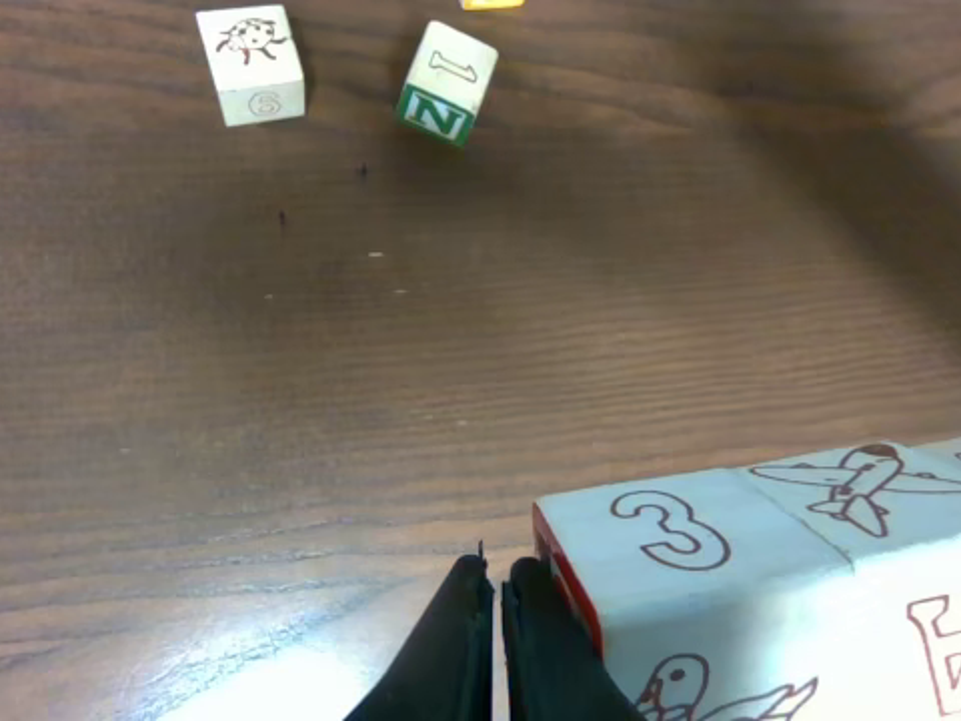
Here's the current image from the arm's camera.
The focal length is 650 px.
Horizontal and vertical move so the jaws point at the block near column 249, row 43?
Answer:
Left: 8.9 cm, then up: 7.3 cm
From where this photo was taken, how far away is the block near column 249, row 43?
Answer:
22.7 cm
